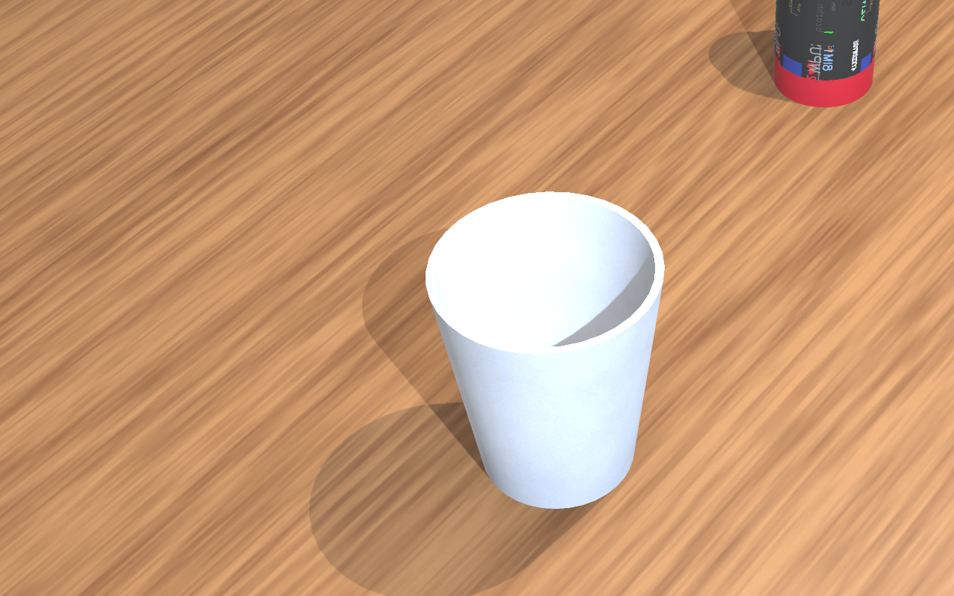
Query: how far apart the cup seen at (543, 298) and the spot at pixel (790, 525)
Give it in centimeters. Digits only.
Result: 12.0
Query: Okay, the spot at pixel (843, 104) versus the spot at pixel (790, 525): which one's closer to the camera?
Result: spot at pixel (790, 525)
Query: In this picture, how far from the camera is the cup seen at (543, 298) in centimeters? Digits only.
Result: 67.7
